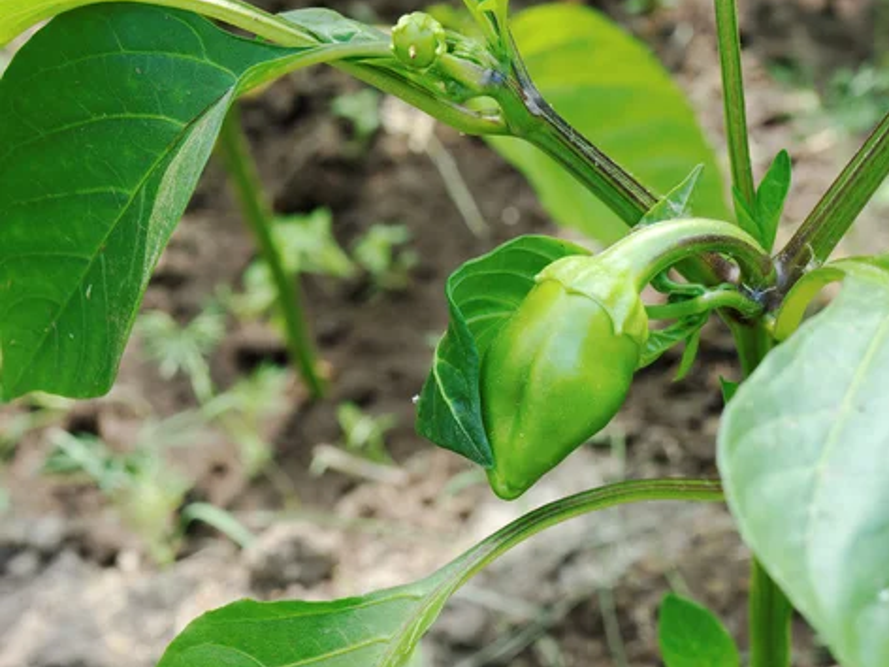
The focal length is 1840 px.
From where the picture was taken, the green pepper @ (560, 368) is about 11 inches away.
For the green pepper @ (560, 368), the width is 1 inch.
